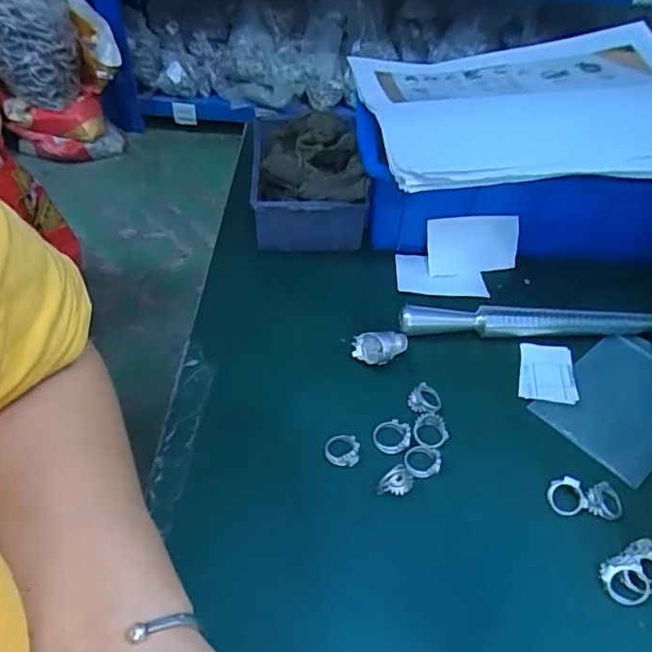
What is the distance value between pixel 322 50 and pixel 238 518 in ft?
6.242

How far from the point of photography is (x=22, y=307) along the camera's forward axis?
224mm

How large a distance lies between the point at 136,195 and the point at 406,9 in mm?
1026

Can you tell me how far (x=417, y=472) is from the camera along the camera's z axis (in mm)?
345

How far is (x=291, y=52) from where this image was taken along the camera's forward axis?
1.936m

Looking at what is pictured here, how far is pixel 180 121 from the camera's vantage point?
2.200 meters

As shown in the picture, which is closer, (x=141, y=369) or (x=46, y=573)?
(x=46, y=573)

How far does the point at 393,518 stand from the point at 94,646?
180 mm

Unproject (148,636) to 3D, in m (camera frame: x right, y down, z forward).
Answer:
(-0.063, 0.110, 0.197)

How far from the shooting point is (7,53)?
2.032m

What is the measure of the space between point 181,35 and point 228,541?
2287 mm

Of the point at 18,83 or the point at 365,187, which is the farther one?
the point at 18,83

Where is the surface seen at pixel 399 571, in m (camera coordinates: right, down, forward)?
(0.041, 0.137, 0.312)

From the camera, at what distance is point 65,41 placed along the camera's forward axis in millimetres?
2051

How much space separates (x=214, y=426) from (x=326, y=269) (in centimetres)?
17.6

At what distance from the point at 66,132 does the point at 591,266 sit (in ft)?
6.593

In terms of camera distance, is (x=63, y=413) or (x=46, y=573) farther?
(x=63, y=413)

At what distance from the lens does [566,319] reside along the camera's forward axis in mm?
418

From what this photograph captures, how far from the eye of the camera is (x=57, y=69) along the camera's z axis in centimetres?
204.5

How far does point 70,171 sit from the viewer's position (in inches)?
81.58

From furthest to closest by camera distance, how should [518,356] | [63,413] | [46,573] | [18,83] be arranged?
[18,83] → [518,356] → [63,413] → [46,573]

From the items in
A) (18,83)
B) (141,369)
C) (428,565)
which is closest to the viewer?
(428,565)

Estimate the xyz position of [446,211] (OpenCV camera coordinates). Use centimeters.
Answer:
(9.5, -9.1, 45.0)
